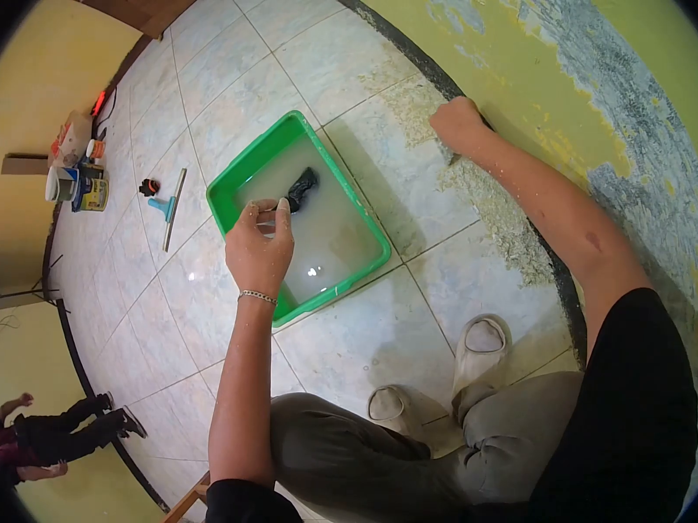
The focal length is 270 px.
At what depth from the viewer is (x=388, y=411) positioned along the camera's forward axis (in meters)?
0.568

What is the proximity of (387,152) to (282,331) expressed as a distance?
522mm

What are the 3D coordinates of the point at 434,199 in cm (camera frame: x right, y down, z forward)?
(18.6, -13.5, 55.6)

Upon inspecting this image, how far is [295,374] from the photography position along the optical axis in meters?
0.674

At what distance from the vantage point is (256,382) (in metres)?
0.271

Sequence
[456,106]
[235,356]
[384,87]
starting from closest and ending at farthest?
1. [235,356]
2. [456,106]
3. [384,87]

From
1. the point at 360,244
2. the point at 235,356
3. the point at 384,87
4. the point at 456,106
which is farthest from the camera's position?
the point at 360,244

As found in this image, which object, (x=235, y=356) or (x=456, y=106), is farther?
(x=456, y=106)

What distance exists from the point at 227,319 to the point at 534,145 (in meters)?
0.862

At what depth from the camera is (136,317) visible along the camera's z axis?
89.7cm

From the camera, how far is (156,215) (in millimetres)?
771

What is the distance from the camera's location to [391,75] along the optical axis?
0.559 metres

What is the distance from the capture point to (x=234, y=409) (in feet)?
0.820

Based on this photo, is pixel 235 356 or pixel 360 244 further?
pixel 360 244

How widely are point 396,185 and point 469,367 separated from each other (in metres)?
0.426

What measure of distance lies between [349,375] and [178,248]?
674mm

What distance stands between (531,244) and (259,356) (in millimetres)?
546

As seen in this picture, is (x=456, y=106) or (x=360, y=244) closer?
(x=456, y=106)

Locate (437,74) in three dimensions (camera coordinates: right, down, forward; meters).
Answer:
(0.197, -0.427, 0.478)

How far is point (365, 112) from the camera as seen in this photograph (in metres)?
0.585

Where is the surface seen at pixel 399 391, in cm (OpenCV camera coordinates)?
(12.1, 31.2, 58.3)

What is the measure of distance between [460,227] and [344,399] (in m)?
0.515

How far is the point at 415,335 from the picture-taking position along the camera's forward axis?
579 millimetres
